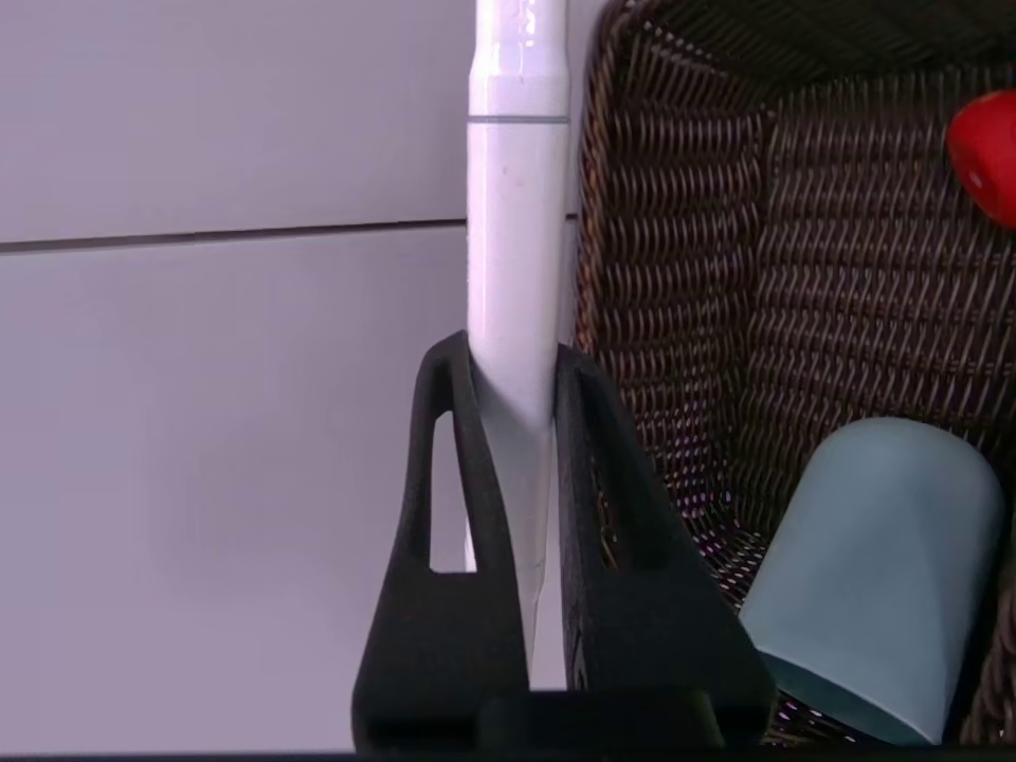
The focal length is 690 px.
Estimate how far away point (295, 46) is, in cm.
23.3
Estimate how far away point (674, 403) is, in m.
0.349
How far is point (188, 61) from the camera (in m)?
0.219
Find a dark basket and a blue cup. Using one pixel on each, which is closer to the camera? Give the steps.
Dark basket: pixel (667, 211), depth ≈ 31.5 cm
Blue cup: pixel (880, 572), depth ≈ 23.1 cm
Compare the depths: 23.1 < 31.5
Closer to the camera: blue cup
